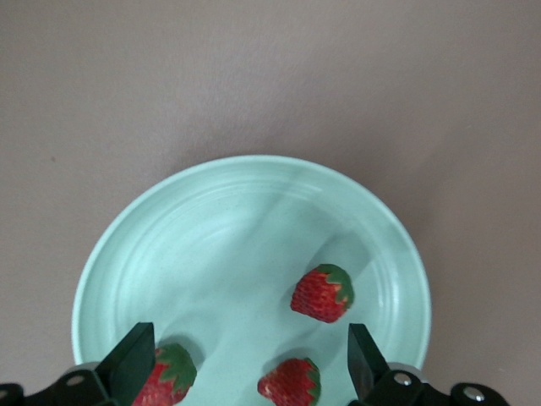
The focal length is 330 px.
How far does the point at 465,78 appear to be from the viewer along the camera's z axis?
197 mm

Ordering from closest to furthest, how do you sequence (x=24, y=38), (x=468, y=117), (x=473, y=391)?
(x=473, y=391)
(x=24, y=38)
(x=468, y=117)

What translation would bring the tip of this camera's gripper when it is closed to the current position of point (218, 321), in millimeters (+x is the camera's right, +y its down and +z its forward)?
(-23, 8, 36)

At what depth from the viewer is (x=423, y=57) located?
0.19 meters

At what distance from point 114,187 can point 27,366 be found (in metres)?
0.12

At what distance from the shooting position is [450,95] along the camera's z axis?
0.647ft

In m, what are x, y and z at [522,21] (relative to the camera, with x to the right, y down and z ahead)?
(0.149, -0.111, 0.195)

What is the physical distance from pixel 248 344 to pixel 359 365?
92 mm

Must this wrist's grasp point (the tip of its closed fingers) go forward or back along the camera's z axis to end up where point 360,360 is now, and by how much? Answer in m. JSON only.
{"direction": "back", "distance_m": 0.036}

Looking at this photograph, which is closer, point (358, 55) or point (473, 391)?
point (473, 391)

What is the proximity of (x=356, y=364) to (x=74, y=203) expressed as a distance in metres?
0.17

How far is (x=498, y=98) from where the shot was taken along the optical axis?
0.20 metres

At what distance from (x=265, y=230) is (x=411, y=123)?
0.11 meters

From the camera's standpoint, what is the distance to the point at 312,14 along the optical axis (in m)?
0.18

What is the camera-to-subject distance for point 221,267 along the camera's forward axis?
0.20 metres

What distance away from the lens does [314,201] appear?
189mm

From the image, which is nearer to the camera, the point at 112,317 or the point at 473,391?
the point at 473,391

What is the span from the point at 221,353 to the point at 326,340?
66 mm

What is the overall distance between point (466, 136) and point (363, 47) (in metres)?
0.08

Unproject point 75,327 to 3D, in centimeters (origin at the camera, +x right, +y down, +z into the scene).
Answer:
(-10.5, 6.4, 17.2)

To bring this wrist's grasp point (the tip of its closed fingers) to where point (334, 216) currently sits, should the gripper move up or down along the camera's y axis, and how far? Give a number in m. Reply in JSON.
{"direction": "up", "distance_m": 0.057}

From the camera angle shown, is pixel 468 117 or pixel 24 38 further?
pixel 468 117

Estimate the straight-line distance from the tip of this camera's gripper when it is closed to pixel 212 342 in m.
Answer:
0.05

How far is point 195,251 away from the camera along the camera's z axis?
7.57 inches

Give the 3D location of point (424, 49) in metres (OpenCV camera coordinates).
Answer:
(0.090, -0.093, 0.192)

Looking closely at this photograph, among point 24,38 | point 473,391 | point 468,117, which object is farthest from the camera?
point 468,117

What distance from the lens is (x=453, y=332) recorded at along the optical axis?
0.22 m
